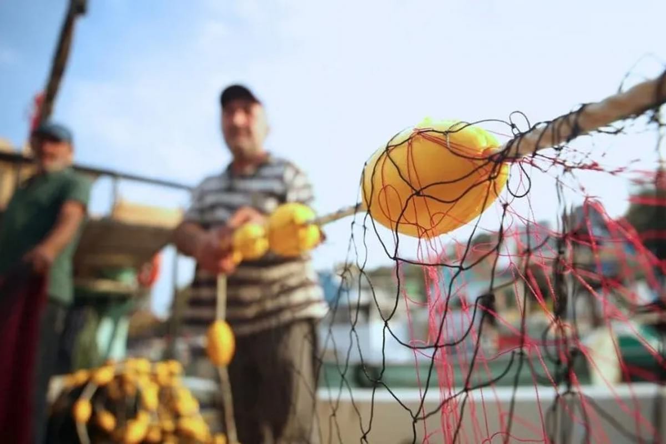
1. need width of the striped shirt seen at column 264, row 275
Approx. 0.64 meters.
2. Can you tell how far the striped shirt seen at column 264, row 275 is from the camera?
Approx. 2.77 meters.
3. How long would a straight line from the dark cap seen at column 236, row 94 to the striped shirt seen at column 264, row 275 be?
Approx. 0.80 meters.
